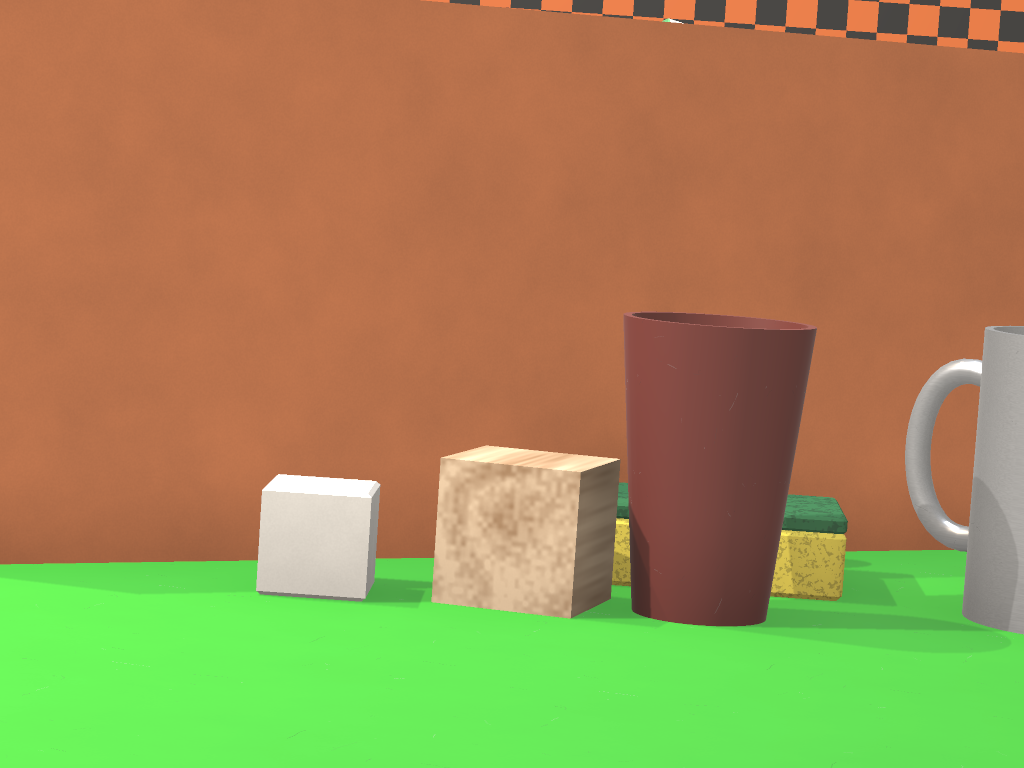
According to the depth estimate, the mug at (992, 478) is 1102 mm from the camera.
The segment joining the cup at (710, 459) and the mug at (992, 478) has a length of 120 mm.
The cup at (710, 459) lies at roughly 1051 mm from the camera.
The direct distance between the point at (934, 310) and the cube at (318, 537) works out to 352 mm.
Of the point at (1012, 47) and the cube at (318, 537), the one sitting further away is the point at (1012, 47).
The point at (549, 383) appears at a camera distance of 1200 mm.
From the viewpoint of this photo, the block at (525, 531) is 1061 mm away.
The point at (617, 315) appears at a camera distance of 1212 mm.
